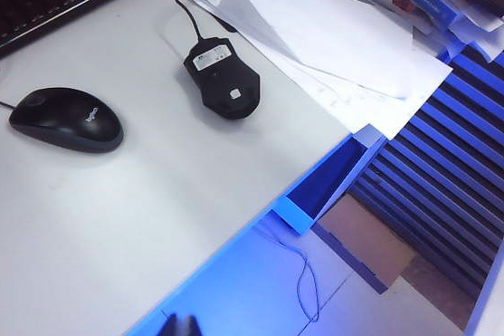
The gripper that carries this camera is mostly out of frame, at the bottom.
The grey mouse seen at <66, 119> is located 0.344 meters from the end effector's fingertips.
The upside-down mouse seen at <223, 76> lies at roughly 0.468 meters from the camera.
Relative to the jaws, the side-to-side position of the upside-down mouse seen at <223, 76> is 0.006 meters right.
